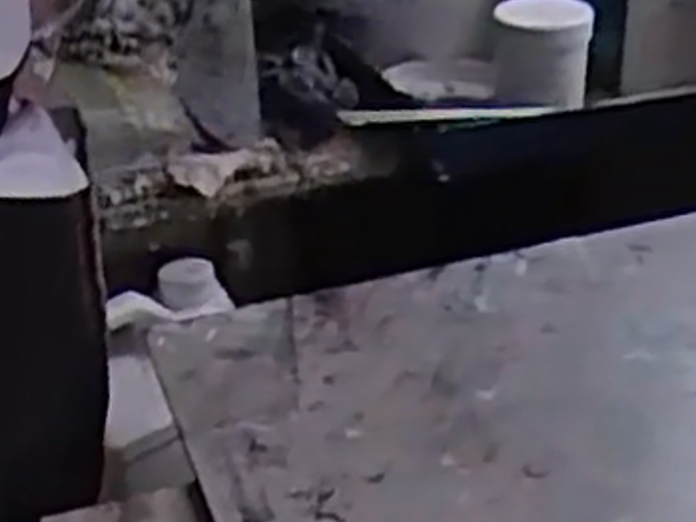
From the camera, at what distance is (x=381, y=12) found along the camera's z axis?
116.3 centimetres

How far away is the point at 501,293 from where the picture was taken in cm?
80.0

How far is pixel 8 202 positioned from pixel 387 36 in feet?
2.075

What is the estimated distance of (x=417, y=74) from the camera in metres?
1.184

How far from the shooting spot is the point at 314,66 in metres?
1.114

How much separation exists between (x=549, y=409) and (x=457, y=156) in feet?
1.219

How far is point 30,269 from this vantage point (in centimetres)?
61.6

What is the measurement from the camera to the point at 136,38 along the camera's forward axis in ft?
4.133

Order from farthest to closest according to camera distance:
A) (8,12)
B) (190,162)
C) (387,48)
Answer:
(387,48) > (190,162) > (8,12)

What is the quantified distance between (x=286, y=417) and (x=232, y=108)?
0.401 m

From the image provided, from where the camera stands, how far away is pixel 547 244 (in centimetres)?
85.2

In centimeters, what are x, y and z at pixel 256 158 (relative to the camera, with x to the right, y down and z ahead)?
(-7.4, -8.2, 101.4)

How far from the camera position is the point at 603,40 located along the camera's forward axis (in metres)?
1.083

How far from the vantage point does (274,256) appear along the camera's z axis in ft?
3.549

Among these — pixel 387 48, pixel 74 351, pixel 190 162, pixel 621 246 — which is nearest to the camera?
pixel 74 351

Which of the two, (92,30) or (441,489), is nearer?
(441,489)

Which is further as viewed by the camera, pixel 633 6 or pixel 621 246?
pixel 633 6

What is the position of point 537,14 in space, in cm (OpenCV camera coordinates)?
(15.1, -19.7, 102.7)

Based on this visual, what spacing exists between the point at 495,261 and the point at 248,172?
0.262 m

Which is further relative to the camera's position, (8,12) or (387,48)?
(387,48)

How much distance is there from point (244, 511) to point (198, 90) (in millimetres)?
516

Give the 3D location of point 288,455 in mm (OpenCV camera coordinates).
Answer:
(-32, 102, 666)

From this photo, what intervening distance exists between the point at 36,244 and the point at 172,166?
39.3 centimetres
